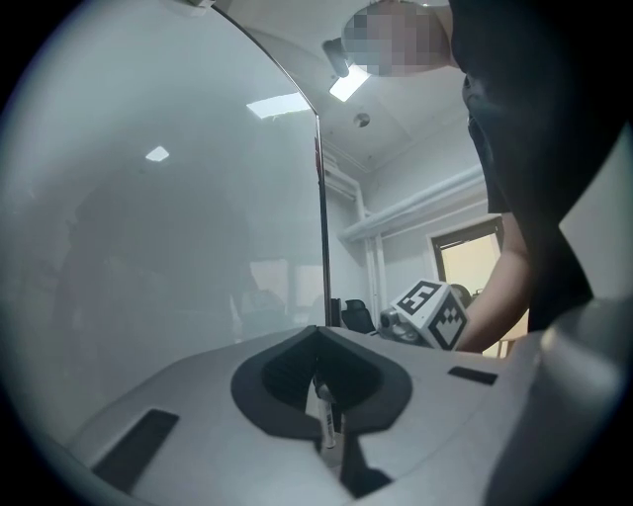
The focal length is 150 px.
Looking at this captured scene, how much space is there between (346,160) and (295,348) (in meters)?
2.485

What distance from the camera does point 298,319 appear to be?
19.0cm

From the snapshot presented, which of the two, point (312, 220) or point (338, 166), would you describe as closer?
point (312, 220)

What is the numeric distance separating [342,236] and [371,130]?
1614mm

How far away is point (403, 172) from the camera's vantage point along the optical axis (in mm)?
1804

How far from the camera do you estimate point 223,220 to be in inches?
4.77

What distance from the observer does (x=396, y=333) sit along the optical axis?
15.5cm

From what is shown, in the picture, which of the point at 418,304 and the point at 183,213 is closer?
the point at 183,213

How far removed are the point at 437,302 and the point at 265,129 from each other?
31.3cm

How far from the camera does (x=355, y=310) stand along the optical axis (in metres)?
1.849

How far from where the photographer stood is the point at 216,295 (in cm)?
10.8

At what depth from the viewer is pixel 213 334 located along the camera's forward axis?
98 mm

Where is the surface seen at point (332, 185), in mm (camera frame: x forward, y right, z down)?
(2066, 233, -1006)

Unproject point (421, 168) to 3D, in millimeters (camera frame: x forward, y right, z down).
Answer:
(1588, 1394, -1138)

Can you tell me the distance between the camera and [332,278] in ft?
6.472

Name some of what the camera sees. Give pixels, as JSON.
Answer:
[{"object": "slim white stick", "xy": [327, 420]}]

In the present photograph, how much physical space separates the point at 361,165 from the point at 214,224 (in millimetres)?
2588

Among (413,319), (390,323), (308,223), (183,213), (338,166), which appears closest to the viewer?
(183,213)
